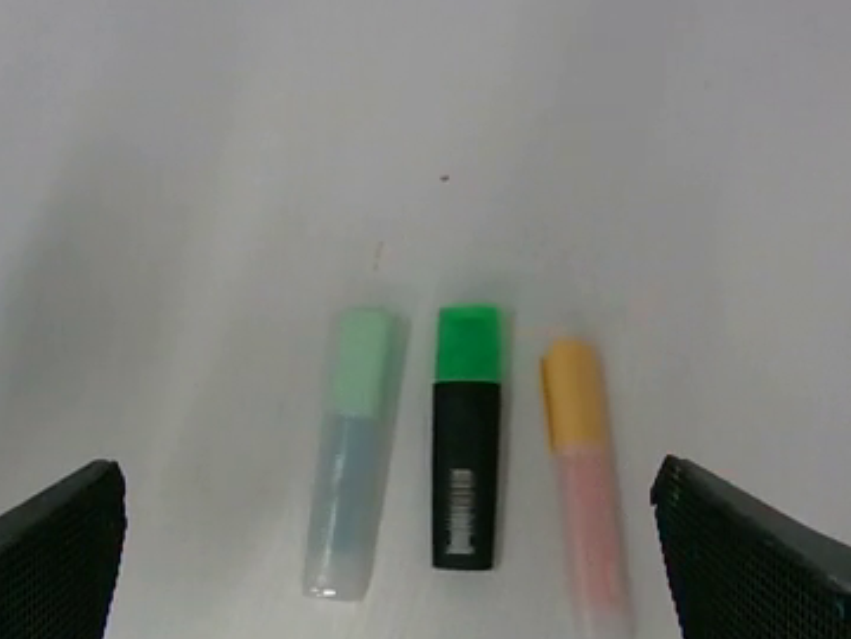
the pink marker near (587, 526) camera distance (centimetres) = 34
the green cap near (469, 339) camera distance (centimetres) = 37
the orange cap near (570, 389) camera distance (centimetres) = 35
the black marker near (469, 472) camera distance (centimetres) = 36
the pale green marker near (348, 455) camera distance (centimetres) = 38
